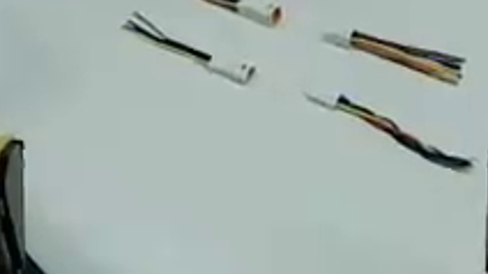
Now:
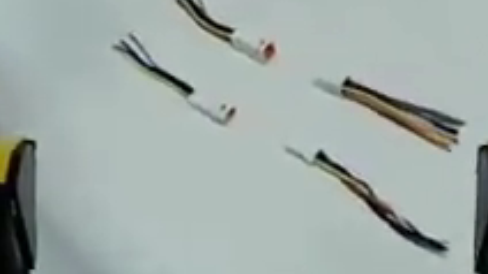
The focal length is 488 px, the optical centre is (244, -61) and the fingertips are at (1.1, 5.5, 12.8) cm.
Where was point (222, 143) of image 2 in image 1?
[242, 100]
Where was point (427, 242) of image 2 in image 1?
[451, 162]
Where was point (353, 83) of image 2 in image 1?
[361, 34]
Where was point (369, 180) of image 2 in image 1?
[392, 117]
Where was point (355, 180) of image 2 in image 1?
[379, 118]
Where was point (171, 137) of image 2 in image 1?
[190, 99]
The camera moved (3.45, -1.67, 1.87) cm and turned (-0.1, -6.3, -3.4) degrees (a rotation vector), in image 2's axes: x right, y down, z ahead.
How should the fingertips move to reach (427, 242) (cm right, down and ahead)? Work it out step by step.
Match in image 1: (451, 162)
Lens distortion: large, but it has little effect on this depth
Without the rotation = (451, 162) rotated by (0.1, 6.3, 3.4) degrees = (503, 187)
Disparity in x = 503 - 427 = 76 px
Pixels from centre = 503 - 244 = 259 px
Depth = (focal length * move right - pixels from centre * move ahead) / disparity = (488 * 3.45 - 259 * 1.87) / 76 = (1683.6 - 484.33) / 76 = 1199.27 / 76 = 15.8 cm
Right of the camera: about 7.3 cm
Down from the camera: about 12.2 cm
From the fingertips = (right, down, depth) - fingertips = (7.3, 12.2, 15.8) - (1.1, 5.5, 12.8) = (6.2, 6.7, 3.0) cm
If I closed now, would that point be between the fingertips? no
